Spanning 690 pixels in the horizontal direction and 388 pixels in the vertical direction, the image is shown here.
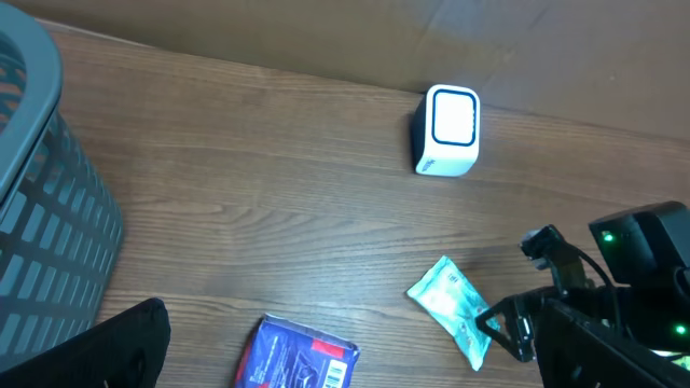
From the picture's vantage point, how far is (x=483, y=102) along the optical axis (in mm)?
656

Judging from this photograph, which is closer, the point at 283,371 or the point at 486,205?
the point at 283,371

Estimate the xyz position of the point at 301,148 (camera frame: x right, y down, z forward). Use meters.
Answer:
(-0.072, -0.073, 0.548)

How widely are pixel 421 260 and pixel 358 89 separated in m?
0.309

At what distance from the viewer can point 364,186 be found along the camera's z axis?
0.545 metres

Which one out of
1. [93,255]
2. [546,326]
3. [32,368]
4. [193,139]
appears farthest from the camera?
[193,139]

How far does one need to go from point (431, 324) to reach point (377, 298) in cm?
8.4

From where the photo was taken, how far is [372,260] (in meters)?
0.503

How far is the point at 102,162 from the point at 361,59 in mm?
414

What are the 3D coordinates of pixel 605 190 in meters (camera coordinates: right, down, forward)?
(0.479, -0.009, 0.644)

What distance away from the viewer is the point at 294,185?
0.522 meters

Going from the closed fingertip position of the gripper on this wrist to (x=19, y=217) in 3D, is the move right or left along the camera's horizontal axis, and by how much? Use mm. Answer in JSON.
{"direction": "left", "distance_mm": 222}

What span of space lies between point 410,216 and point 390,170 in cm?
8.0

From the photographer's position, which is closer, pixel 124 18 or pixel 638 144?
pixel 124 18

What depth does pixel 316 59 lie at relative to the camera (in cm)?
58.3

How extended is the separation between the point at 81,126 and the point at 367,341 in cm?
49.6

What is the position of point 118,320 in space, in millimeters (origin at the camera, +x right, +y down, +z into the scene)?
(-51, 28, 78)

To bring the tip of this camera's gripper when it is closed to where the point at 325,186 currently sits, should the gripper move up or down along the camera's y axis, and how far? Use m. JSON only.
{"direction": "up", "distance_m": 0.046}

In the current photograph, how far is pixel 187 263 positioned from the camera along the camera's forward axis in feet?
1.480

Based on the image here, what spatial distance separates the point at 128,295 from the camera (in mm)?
423

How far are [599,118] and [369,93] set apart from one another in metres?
0.462

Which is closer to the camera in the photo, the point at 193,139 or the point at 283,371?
the point at 283,371

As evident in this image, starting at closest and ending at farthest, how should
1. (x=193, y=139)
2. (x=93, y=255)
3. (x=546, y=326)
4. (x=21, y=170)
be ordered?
(x=546, y=326)
(x=21, y=170)
(x=93, y=255)
(x=193, y=139)

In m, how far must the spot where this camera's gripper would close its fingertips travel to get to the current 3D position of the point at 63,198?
0.300

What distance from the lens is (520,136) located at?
649 mm

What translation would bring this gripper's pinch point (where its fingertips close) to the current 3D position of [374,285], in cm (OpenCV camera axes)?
(3.9, 9.2, 39.5)

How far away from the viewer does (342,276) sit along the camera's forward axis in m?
0.486
